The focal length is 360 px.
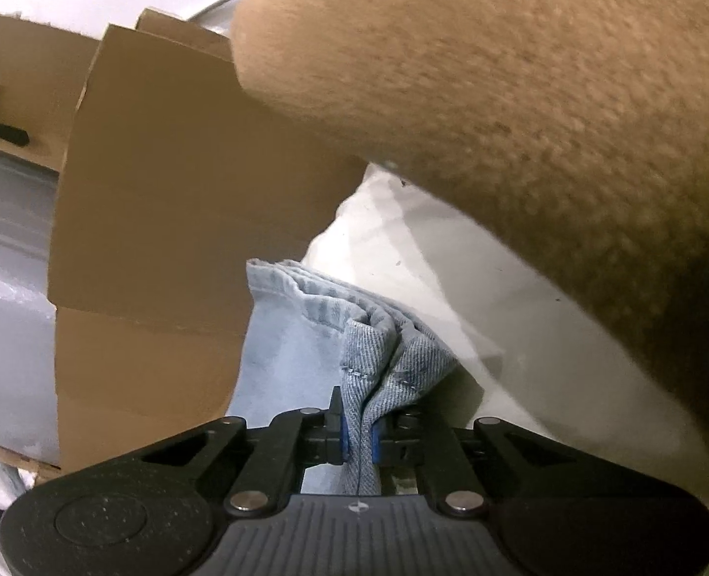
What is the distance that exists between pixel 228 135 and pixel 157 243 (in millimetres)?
110

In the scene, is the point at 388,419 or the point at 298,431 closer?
the point at 298,431

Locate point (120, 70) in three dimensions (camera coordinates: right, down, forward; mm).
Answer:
(-158, -151, 181)

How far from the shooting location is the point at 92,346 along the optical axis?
32.0 centimetres

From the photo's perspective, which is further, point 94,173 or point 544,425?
point 94,173

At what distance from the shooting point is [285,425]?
9.1 centimetres

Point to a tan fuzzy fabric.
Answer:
[536,136]

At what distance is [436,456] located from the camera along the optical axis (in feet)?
0.247

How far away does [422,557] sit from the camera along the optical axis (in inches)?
1.81

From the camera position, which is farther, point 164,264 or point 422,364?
point 164,264

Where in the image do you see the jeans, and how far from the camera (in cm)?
(365, 349), 12.4 cm

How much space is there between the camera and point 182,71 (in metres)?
0.206

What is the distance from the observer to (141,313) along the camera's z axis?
12.46 inches

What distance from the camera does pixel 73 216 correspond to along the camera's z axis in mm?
232

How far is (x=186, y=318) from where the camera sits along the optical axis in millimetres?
342

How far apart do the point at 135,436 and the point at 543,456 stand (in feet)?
1.741

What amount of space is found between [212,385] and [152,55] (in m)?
0.354

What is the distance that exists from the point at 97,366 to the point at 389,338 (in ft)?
1.242

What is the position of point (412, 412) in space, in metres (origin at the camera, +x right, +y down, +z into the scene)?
(0.018, 0.039, 0.109)
